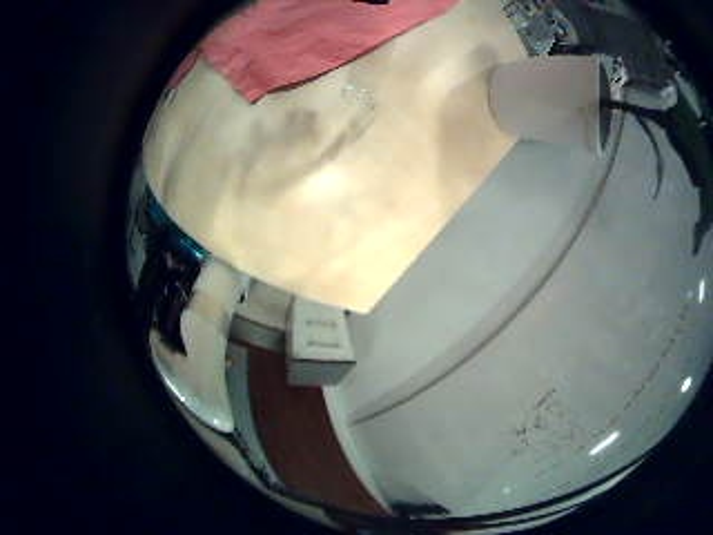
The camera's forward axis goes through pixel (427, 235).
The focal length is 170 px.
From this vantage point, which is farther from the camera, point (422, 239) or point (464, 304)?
point (464, 304)

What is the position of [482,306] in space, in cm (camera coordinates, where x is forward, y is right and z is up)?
(66.3, 23.2, -30.3)

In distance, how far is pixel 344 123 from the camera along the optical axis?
0.19 metres

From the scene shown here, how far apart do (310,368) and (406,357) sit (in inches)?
23.11

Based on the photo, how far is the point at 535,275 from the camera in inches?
22.97

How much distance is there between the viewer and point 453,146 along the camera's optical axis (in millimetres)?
285

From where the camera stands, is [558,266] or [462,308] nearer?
[558,266]

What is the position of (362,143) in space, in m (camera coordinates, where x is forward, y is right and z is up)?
(0.215, -0.096, 0.133)

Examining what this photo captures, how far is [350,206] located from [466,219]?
2.363 ft

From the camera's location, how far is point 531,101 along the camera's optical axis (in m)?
0.19

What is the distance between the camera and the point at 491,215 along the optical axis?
2.657 feet

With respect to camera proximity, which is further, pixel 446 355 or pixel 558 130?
pixel 446 355

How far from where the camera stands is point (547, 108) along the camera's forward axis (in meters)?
0.18

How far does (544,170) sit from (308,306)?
65.31 inches

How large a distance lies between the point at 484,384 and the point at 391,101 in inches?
35.18

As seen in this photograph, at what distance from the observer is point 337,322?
101.1 cm

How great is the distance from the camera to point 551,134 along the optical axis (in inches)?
8.61

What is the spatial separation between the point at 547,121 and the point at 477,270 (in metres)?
0.65

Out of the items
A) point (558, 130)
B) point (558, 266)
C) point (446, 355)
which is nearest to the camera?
point (558, 130)

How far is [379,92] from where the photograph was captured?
18.7cm

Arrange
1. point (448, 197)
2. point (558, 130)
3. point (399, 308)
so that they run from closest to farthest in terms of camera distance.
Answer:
1. point (558, 130)
2. point (448, 197)
3. point (399, 308)

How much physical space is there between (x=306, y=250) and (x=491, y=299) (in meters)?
0.67

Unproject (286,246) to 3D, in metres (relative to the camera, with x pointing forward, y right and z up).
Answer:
(0.224, -0.235, -0.018)
